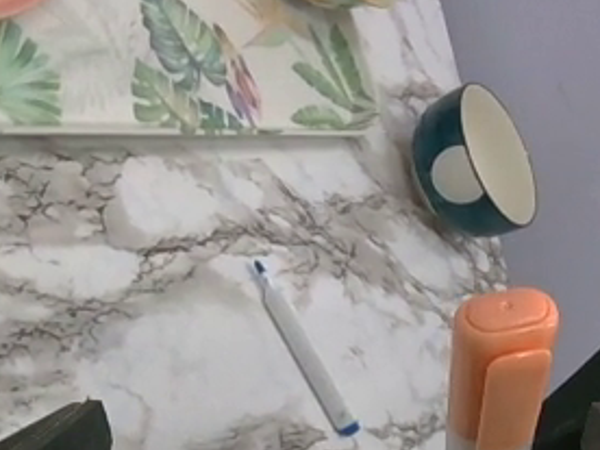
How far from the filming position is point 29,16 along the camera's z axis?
0.403m

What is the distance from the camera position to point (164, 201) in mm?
436

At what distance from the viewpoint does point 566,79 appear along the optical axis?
30.47 inches

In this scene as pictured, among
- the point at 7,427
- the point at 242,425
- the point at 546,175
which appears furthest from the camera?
the point at 546,175

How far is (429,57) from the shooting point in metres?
0.750

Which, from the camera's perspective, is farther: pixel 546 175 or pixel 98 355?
pixel 546 175

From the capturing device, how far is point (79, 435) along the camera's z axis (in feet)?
0.460

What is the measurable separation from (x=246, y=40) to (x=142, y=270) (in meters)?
0.185

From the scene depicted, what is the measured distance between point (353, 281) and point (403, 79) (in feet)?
0.732

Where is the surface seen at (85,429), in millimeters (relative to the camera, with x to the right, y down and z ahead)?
(-36, 34, 143)

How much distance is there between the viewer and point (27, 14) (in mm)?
402

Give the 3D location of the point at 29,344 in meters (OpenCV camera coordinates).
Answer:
(-0.108, 0.048, 0.348)

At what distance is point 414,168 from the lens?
656 mm

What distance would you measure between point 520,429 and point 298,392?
10.97 inches

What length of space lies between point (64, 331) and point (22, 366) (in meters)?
0.026

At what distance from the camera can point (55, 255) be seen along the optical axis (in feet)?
1.227

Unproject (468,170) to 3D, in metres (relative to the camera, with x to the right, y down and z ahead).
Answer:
(0.117, -0.037, 0.590)

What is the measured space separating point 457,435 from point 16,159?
249mm

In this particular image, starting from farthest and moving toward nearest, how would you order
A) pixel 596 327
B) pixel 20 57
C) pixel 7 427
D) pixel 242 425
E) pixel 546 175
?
pixel 546 175 > pixel 596 327 > pixel 242 425 > pixel 20 57 > pixel 7 427

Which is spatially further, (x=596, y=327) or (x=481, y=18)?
(x=481, y=18)

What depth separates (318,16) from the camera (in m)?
0.610

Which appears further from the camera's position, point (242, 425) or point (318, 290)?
point (318, 290)

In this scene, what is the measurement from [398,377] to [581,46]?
15.49 inches
